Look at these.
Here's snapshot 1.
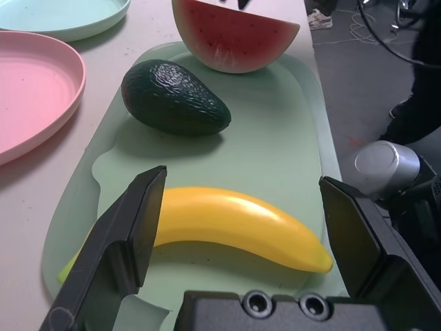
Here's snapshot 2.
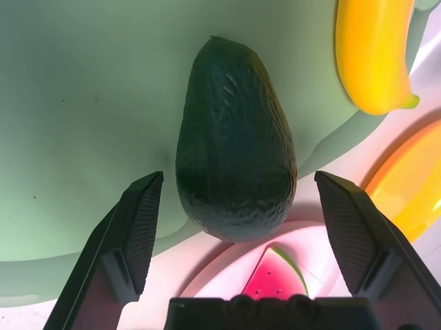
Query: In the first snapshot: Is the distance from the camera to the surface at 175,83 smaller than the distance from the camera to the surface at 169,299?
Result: No.
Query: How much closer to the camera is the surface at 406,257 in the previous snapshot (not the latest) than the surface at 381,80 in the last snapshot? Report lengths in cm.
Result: 8.2 cm.
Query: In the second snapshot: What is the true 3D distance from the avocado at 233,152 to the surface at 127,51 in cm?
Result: 6.9 cm.
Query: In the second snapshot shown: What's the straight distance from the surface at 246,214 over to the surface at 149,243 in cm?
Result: 4.0 cm.
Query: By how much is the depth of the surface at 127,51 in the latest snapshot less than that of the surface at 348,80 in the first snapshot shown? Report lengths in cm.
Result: 140.8 cm.
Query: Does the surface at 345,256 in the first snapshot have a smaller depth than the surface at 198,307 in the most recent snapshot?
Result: No.
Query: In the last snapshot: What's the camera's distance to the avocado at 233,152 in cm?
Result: 10.8 cm.
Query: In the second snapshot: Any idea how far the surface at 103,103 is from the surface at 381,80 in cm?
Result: 15.5 cm.
